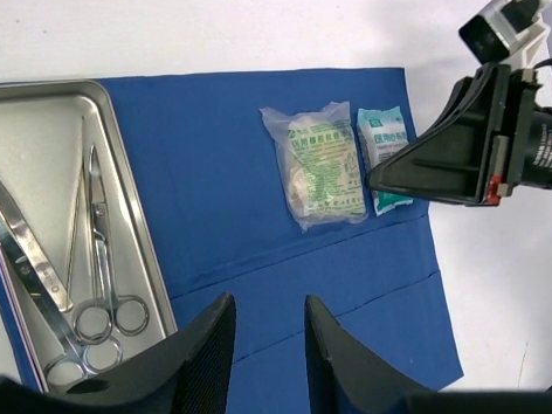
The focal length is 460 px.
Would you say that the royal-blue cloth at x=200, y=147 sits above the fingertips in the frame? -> Yes.
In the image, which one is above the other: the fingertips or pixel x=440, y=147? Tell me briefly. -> Pixel x=440, y=147 appears above the fingertips in the image.
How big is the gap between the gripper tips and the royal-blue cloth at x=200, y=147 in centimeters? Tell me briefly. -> About 24.4 cm from the royal-blue cloth.
